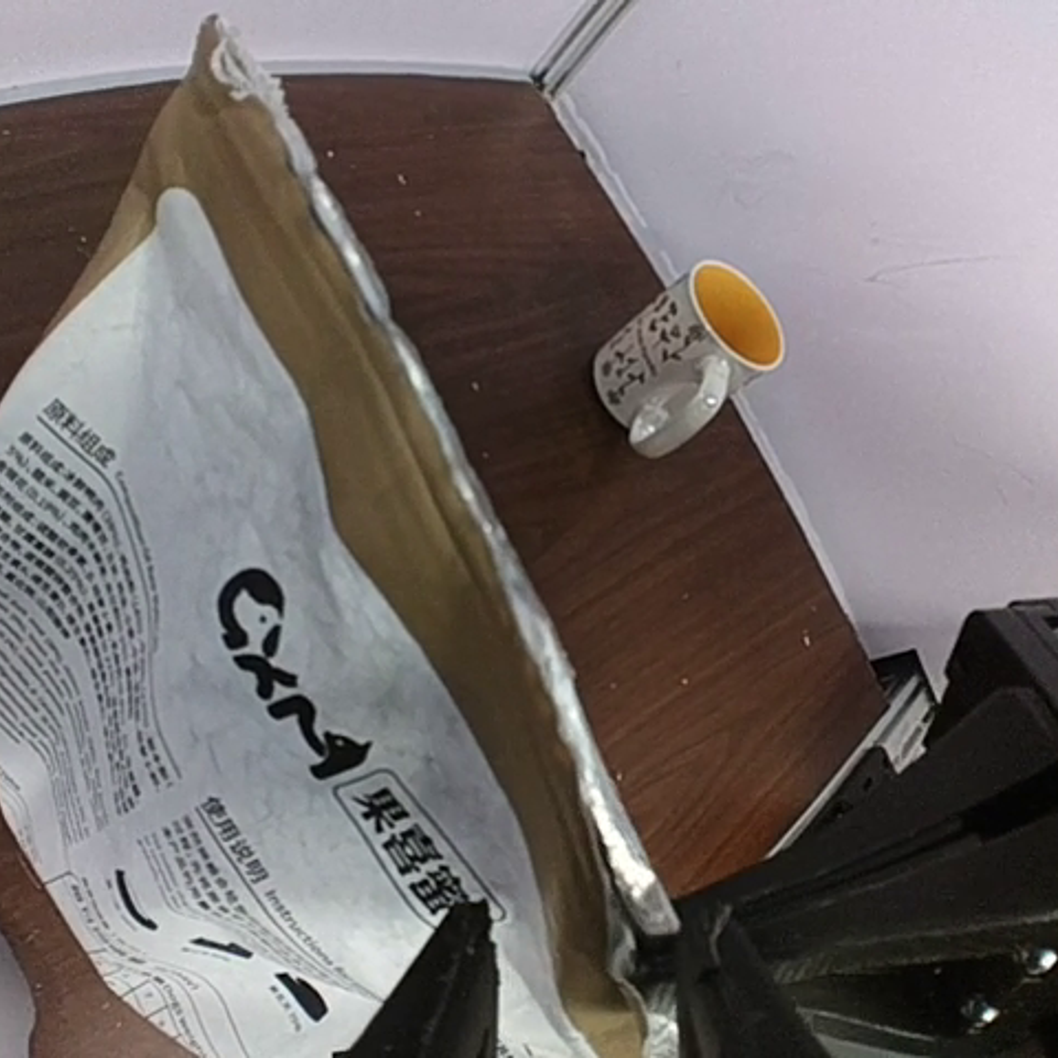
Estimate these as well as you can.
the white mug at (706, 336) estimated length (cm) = 13.8
